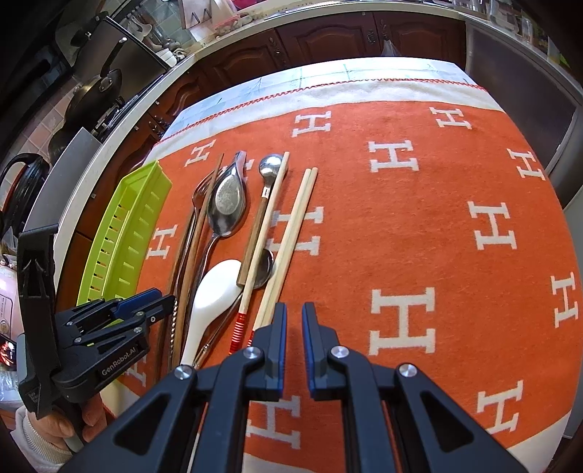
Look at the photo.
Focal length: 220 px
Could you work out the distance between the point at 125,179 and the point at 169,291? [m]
about 0.247 metres

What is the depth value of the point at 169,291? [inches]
about 7.9 inches

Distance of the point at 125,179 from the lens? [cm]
about 28.9 centimetres

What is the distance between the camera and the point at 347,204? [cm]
about 17.9 centimetres

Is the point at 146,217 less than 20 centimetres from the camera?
nope

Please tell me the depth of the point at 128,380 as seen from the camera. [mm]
about 180 millimetres

